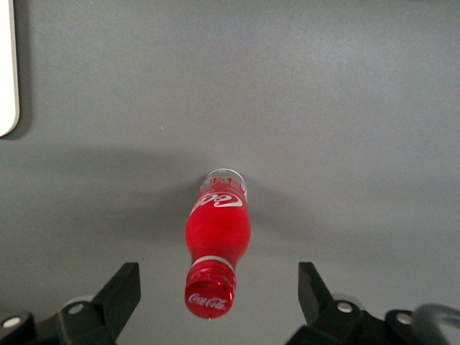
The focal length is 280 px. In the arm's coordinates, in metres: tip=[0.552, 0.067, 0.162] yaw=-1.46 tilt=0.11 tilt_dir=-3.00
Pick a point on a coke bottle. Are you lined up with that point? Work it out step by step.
Coke bottle: at (218, 241)
Going straight down, the gripper lands at: (216, 267)
Gap right in the picture ≈ 0.001 m
Gap up in the picture ≈ 0.005 m
Picture right, in the arm's axes = (cos(yaw), sin(yaw)) = (cos(-1.46), sin(-1.46)) = (0.111, -0.994)
Picture up, in the arm's axes = (-sin(yaw), cos(yaw)) = (0.994, 0.111)
Move = gap right × picture right + gap up × picture up = 0.001 × (0.111, -0.994) + 0.005 × (0.994, 0.111) = (0.005, 0.000) m
Target = tip + move = (0.552, 0.067) + (0.005, 0.000) = (0.557, 0.067) m
Length of the move = √(0.005² + 0.000²) = 0.005 m
Lined up (within 0.02 m)? 0.005 < 0.02, so yes
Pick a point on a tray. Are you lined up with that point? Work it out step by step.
Tray: at (6, 72)
Going straight down, the gripper lands at: (216, 267)
Gap right in the picture ≈ -0.223 m
Gap up in the picture ≈ 0.127 m
Picture right, in the arm's axes = (cos(yaw), sin(yaw)) = (cos(-1.46), sin(-1.46)) = (0.111, -0.994)
Picture up, in the arm's axes = (-sin(yaw), cos(yaw)) = (0.994, 0.111)
Move = gap right × picture right + gap up × picture up = -0.223 × (0.111, -0.994) + 0.127 × (0.994, 0.111) = (0.101, 0.236) m
Target = tip + move = (0.552, 0.067) + (0.101, 0.236) = (0.653, 0.303) m
Length of the move = √(0.101² + 0.236²) = 0.257 m
Lined up (within 0.02 m)? 0.257 ≥ 0.02, so no
